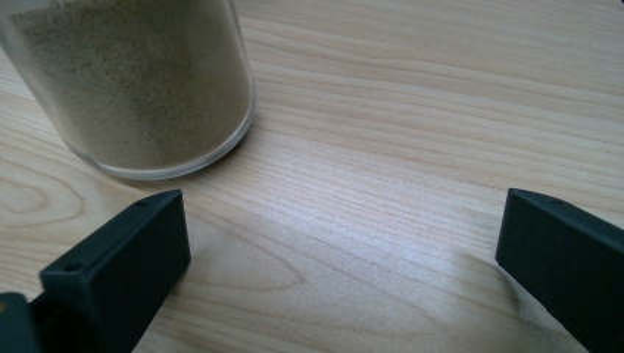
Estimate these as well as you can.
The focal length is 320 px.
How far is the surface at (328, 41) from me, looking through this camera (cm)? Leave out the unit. 23.0
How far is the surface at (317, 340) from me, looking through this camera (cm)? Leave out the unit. 11.6
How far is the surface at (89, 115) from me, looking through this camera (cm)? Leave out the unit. 12.0
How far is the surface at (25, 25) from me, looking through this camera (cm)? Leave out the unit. 9.8
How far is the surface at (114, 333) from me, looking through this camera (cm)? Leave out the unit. 6.5
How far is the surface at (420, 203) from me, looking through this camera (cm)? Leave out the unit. 14.9
